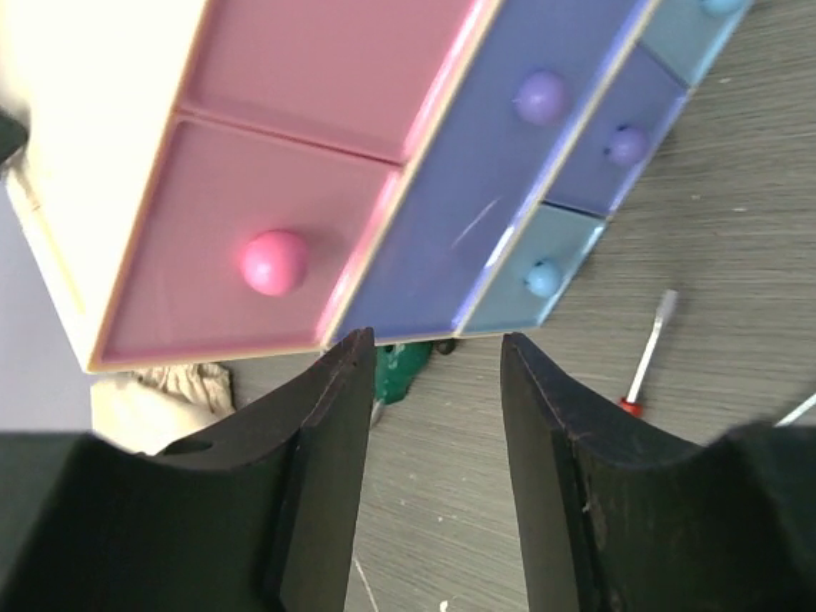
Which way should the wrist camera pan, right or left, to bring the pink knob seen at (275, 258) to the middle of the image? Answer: left
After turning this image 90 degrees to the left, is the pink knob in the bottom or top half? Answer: bottom
